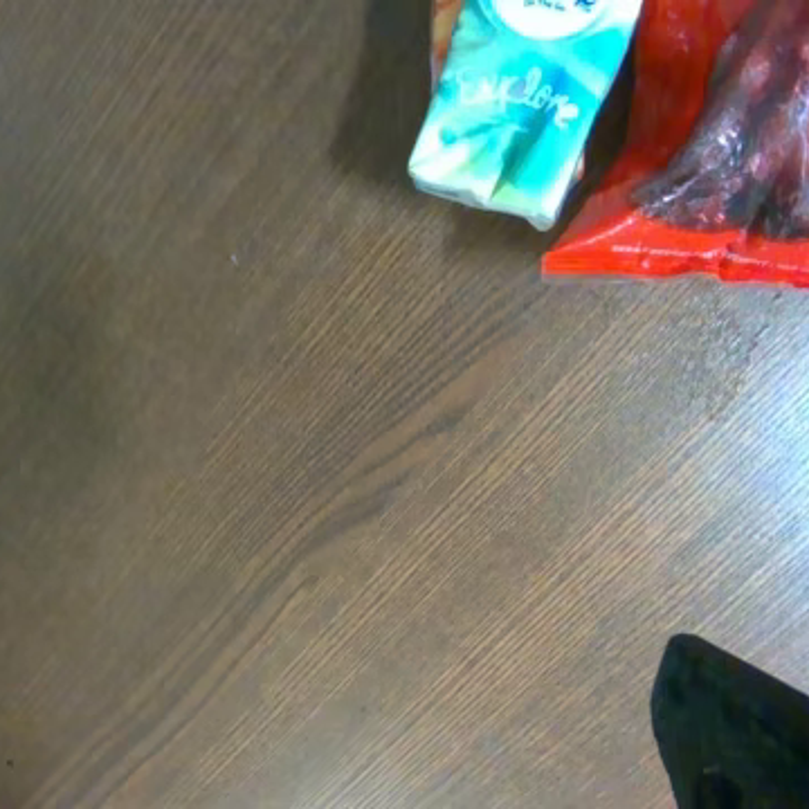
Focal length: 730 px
which way from the packet at (535, 48) is the gripper in the image, left or right?
Left.

The red pkt at (720, 201): which way does the packet at (535, 48) have to move to get there, right or left?
Right.

The direction from the red pkt at (720, 201) to the packet at (535, 48) in the image: down or up?
Up.

